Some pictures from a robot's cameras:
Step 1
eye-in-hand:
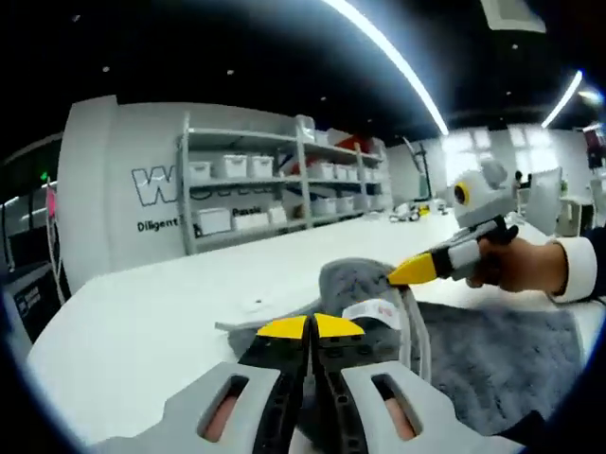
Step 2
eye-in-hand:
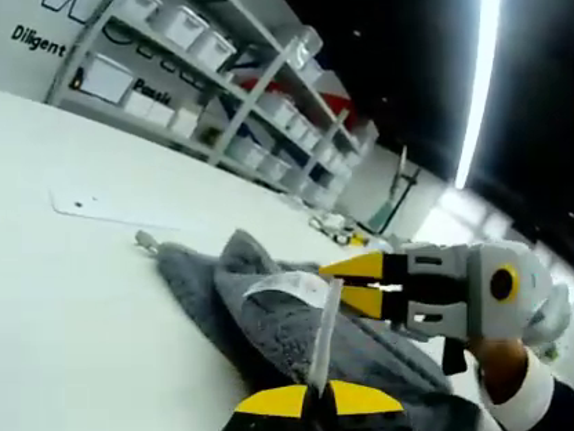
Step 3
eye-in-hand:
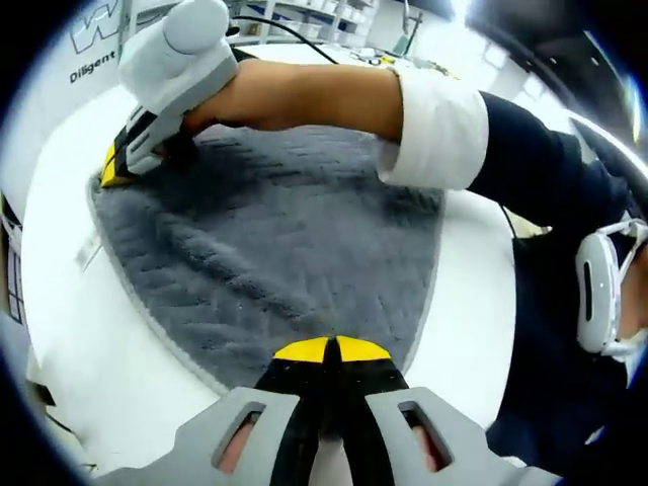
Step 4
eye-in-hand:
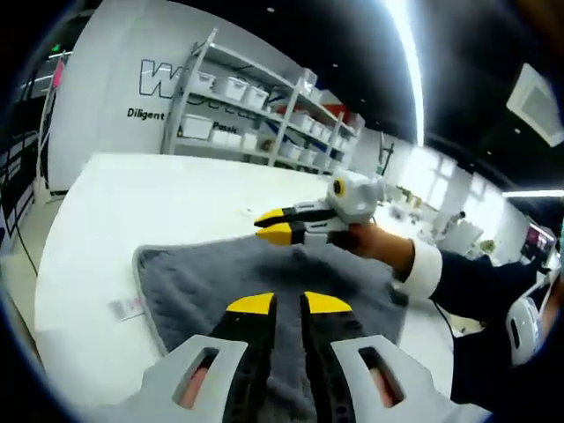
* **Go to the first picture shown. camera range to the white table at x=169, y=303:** 0.30 m
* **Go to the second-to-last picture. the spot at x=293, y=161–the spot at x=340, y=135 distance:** 0.09 m
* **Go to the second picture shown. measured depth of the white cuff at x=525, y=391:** 0.21 m
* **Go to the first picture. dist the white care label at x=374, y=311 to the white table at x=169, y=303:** 0.37 m
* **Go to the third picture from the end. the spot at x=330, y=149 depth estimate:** 4.12 m
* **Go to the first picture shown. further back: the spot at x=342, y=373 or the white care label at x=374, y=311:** the white care label at x=374, y=311
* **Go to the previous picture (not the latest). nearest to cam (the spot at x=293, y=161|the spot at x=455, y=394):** the spot at x=455, y=394
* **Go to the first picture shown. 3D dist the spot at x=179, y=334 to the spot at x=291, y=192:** 3.13 m
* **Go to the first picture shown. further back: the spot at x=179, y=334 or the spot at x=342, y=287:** the spot at x=179, y=334
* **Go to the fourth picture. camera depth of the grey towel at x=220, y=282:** 0.23 m
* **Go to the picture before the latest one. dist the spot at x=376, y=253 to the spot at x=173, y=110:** 0.20 m
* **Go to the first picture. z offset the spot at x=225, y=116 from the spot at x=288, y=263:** 2.10 m
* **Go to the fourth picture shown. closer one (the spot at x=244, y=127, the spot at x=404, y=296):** the spot at x=404, y=296
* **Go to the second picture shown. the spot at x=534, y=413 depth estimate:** 0.19 m
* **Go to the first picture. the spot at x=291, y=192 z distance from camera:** 3.26 m
